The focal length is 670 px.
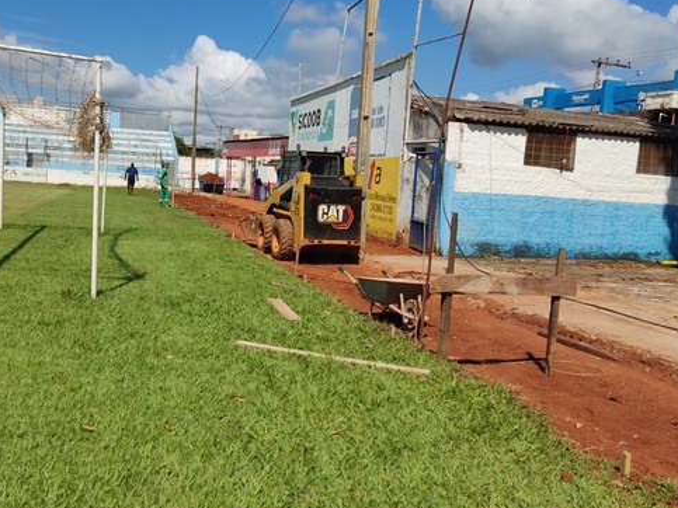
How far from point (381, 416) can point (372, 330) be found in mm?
2956

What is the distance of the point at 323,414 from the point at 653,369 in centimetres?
437

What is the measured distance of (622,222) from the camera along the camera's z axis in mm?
19189

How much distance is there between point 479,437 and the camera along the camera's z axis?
4.69 metres

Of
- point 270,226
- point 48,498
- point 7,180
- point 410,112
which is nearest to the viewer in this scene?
point 48,498

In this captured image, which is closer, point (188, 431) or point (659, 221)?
point (188, 431)

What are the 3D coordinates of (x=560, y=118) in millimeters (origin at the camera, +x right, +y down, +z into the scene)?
(6211, -3797, 18787)

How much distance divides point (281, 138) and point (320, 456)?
153 feet

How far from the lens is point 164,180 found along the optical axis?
101 feet

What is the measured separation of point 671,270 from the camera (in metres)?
18.1

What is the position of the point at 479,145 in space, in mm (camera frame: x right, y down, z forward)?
(3598, -2792, 17170)

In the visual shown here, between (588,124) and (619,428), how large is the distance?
14570 millimetres

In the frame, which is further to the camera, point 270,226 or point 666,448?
point 270,226

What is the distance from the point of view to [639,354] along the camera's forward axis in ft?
25.9

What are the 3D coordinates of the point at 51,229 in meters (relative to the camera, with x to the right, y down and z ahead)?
(-7.07, -0.60, 16.26)

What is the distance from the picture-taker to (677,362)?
25.0 ft

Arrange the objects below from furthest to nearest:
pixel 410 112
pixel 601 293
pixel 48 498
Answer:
pixel 410 112 > pixel 601 293 > pixel 48 498

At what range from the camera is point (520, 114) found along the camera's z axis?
18.1 m

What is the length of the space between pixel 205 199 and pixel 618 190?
85.9 feet

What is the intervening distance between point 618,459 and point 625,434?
24.9 inches

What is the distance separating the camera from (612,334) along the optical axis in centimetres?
895

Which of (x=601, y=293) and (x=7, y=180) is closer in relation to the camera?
(x=601, y=293)

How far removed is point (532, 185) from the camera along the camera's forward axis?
58.9 ft
